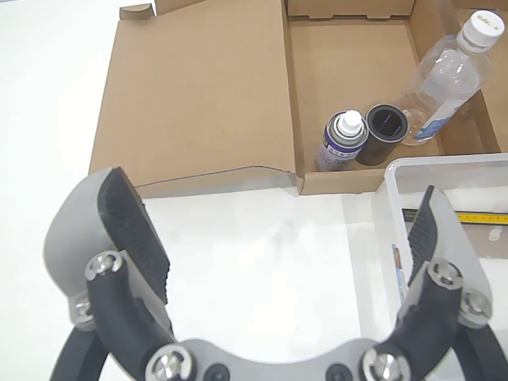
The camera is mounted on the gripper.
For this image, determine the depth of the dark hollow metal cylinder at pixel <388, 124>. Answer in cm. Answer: 34.0 cm
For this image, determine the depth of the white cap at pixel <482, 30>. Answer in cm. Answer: 23.5 cm
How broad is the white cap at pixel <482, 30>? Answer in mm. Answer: 36 mm
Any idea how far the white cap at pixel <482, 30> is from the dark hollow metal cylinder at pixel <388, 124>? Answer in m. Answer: 0.129 m
